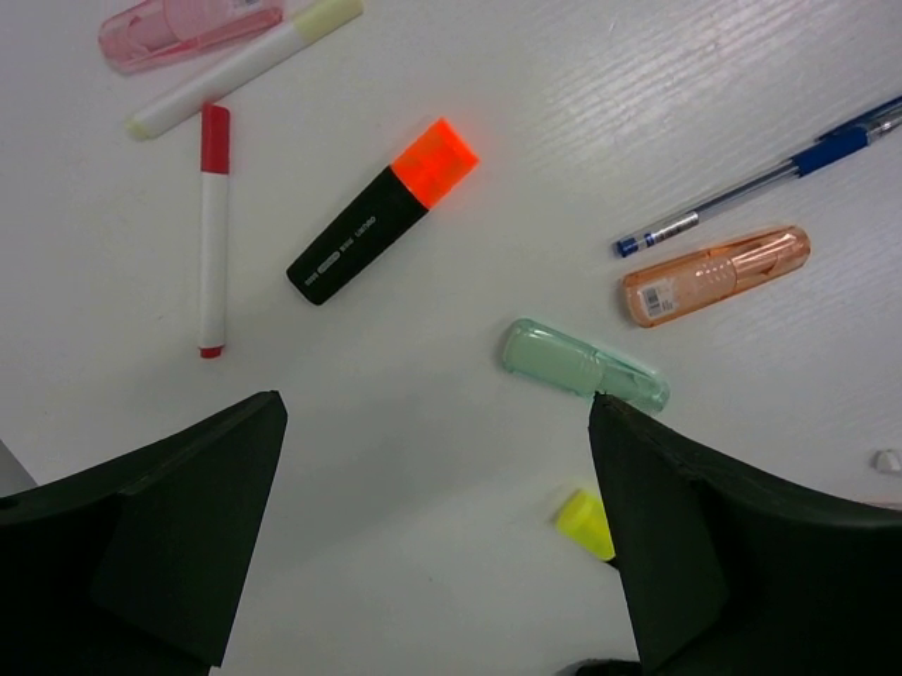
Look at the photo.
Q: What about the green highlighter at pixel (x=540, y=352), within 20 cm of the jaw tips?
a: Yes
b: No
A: a
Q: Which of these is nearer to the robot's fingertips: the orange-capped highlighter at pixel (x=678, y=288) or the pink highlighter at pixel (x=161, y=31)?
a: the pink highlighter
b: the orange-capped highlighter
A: b
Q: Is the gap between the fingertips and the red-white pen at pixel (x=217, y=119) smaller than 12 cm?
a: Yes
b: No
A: b
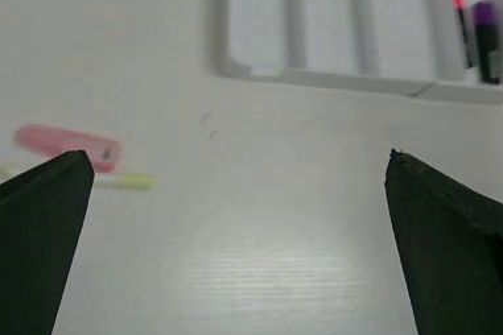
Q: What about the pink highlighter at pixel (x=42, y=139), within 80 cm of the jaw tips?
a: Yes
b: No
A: a
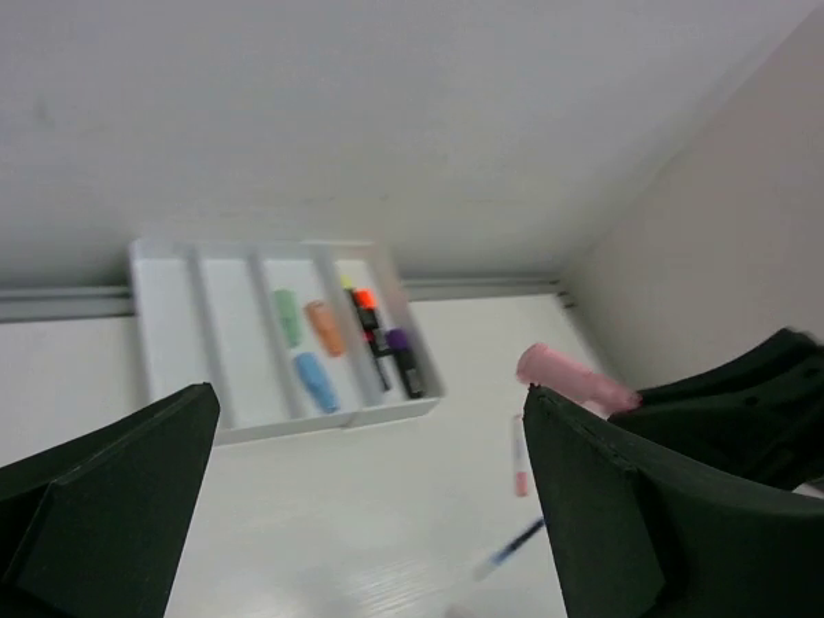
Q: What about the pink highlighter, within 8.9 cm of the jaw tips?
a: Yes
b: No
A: b
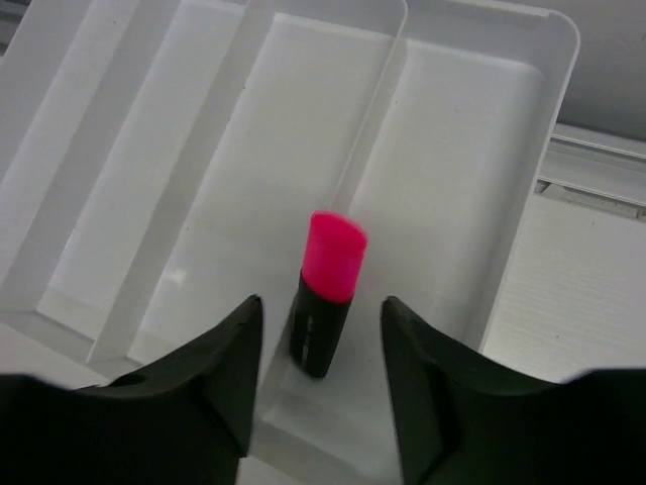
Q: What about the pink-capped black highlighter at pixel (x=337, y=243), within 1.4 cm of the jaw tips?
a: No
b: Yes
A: a
